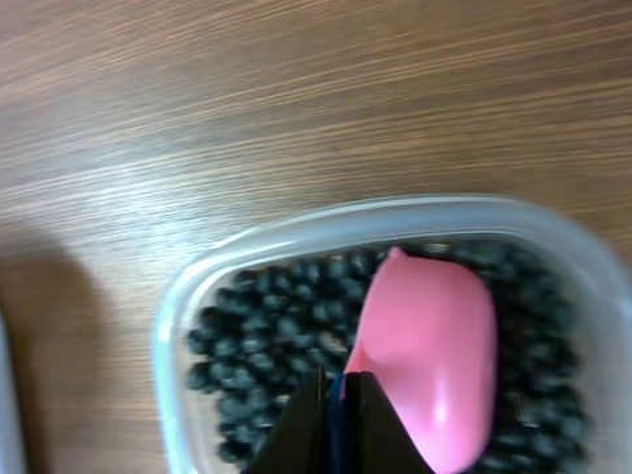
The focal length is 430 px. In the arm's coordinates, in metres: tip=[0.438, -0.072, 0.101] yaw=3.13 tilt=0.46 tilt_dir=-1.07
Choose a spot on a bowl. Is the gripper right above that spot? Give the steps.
Bowl: at (618, 386)
Spot straight below the gripper: (396, 301)
Gap right in the picture ≈ 0.094 m
Gap up in the picture ≈ -0.031 m
Picture right, in the arm's axes = (cos(yaw), sin(yaw)) = (cos(3.13), sin(3.13)) = (-1.000, 0.012)
Picture up, in the arm's axes = (-sin(yaw), cos(yaw)) = (-0.012, -1.000)
Move = gap right × picture right + gap up × picture up = 0.094 × (-1.000, 0.012) + (-0.031) × (-0.012, -1.000) = (-0.094, 0.032) m
New position = tip + move = (0.438, -0.072) + (-0.094, 0.032) = (0.344, -0.040) m
Distance to move = √((-0.094)² + 0.032²) = 0.099 m
Lined up (within 0.02 m)? 0.099 ≥ 0.02, so no
